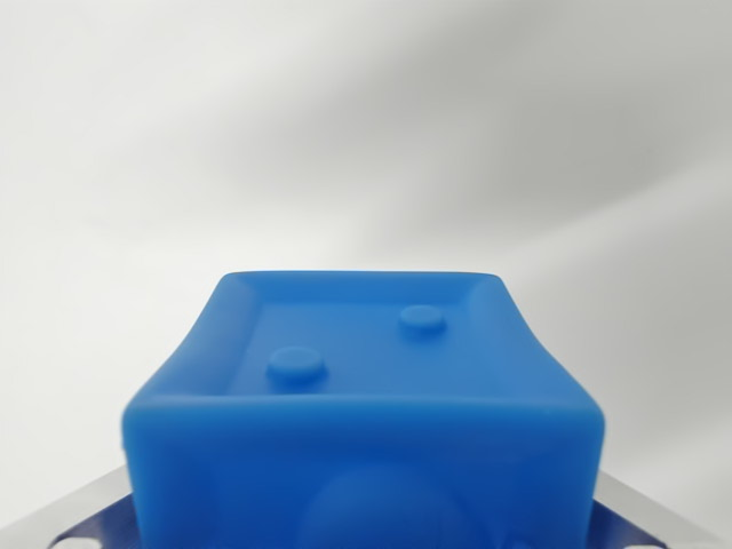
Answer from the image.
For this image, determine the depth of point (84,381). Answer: 262 mm.
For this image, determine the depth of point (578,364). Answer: 256 mm.
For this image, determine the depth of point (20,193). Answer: 237 mm.
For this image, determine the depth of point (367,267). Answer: 245 mm.
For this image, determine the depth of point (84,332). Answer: 255 mm.
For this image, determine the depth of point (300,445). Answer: 73 mm.
